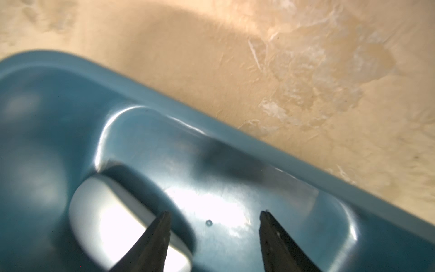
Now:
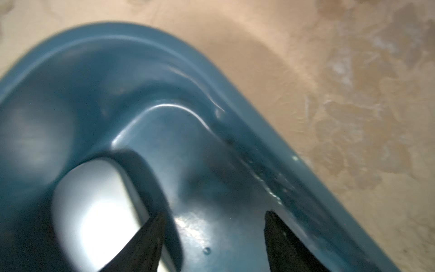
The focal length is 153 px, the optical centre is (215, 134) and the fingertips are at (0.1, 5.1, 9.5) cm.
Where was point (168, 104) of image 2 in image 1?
[126, 109]
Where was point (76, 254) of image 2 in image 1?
[99, 254]
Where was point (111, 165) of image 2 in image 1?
[102, 180]
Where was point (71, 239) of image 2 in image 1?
[92, 245]
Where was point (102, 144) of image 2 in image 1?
[88, 164]
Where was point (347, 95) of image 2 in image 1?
[293, 19]
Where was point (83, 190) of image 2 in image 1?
[89, 207]
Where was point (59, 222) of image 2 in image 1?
[80, 234]
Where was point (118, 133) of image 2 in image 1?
[96, 151]
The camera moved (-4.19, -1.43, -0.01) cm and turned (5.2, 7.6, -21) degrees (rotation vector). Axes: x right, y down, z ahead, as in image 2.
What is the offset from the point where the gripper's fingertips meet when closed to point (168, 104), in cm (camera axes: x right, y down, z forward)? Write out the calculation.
Same point in image 1: (126, 109)
Lens distortion: small
Without the rotation = (126, 109) rotated by (-5.2, -7.6, 21) degrees = (113, 85)
Parallax in x = 113 - 168 = -55 px
Pixels from centre = 113 - 215 = -102 px
Depth = (focal length * move right - pixels from centre * move ahead) / parallax = (153 * (-4.19) - (-102) * (-0.01)) / (-55) = (-641.07 - 1.02) / (-55) = -642.09 / (-55) = 11.7 cm
Right of the camera = (x - centre x) * depth / focal length = (168 - 215) * 11.7 / 153 = -3.6 cm
Down from the camera = (y - centre y) * depth / focal length = (104 - 134) * 11.7 / 153 = -2.3 cm
From the fingertips = (right, down, depth) - fingertips = (-3.6, -2.3, 11.7) - (0.1, 5.1, 9.5) = (-3.7, -7.4, 2.2) cm
Between the fingers? no
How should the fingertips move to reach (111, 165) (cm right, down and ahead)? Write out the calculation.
Same point in image 1: (102, 180)
Lens distortion: small
Without the rotation = (102, 180) rotated by (-5.2, -7.6, 21) degrees = (51, 147)
Parallax in x = 51 - 111 = -60 px
Pixels from centre = 51 - 215 = -164 px
Depth = (focal length * move right - pixels from centre * move ahead) / parallax = (153 * (-4.19) - (-164) * (-0.01)) / (-60) = (-641.07 - 1.64) / (-60) = -642.71 / (-60) = 10.7 cm
Right of the camera: about -7.3 cm
Down from the camera: about 2.0 cm
From the fingertips = (right, down, depth) - fingertips = (-7.3, 2.0, 10.7) - (0.1, 5.1, 9.5) = (-7.4, -3.1, 1.2) cm
Between the fingers? no
